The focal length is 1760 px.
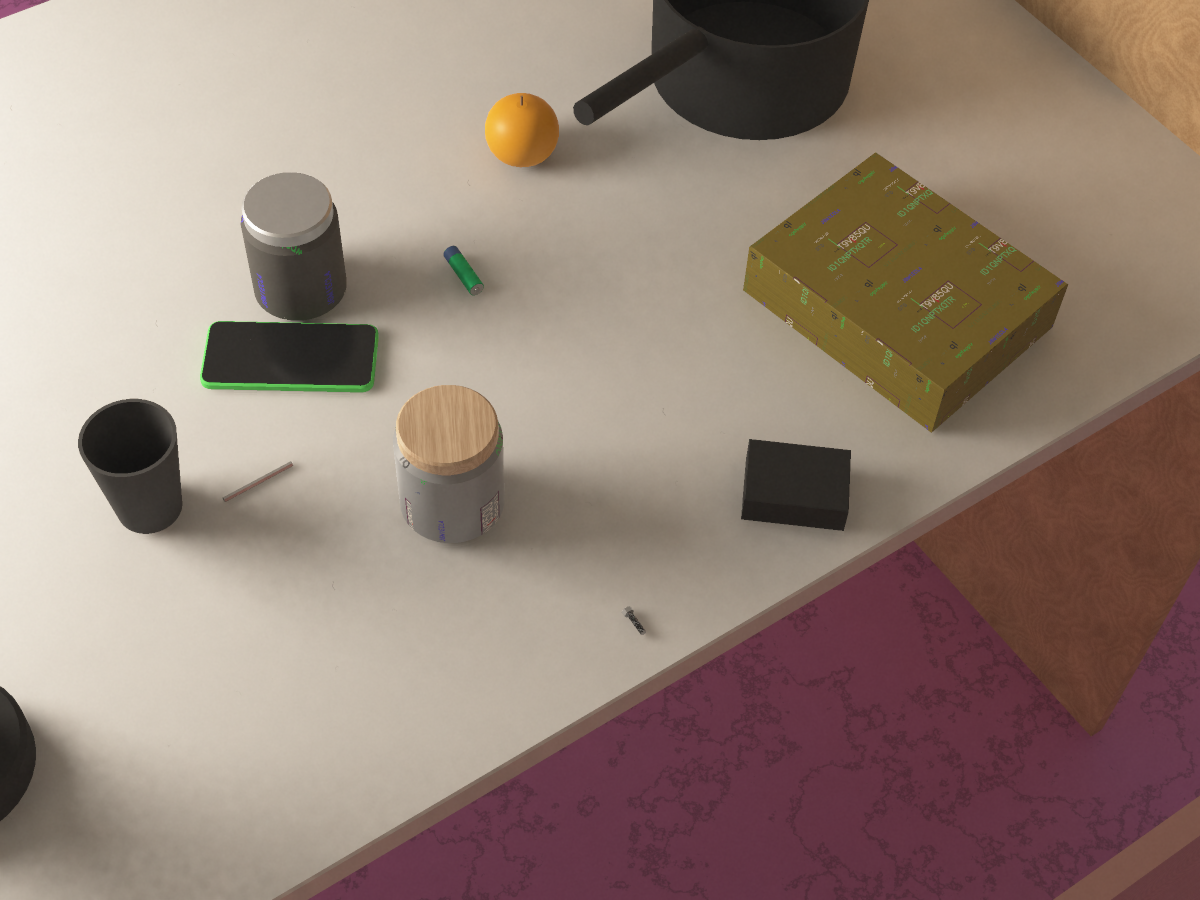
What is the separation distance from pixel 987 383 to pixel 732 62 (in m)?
0.368

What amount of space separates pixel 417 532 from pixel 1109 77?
83.6cm

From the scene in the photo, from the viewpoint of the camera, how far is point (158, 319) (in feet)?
4.922

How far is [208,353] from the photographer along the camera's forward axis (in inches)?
57.86

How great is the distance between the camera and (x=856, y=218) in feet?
4.965

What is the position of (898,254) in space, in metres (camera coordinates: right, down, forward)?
(0.253, -0.166, 1.490)

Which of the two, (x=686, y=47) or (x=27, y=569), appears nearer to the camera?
(x=27, y=569)

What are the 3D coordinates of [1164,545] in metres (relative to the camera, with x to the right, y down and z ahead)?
(0.633, 0.107, 1.972)

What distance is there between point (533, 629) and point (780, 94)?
0.573 metres

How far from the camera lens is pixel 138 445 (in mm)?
1367

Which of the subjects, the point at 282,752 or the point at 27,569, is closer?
the point at 282,752

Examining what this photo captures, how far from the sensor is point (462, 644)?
52.14 inches

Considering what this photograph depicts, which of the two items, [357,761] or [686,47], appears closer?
[357,761]

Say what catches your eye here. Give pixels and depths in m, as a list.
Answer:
- cup (130, 450): 1.369 m
- box (796, 485): 1.383 m

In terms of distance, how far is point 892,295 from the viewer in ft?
4.801

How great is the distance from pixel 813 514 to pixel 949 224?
0.308 meters

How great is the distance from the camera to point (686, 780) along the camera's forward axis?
2.240 metres

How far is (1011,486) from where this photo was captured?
86.05 inches
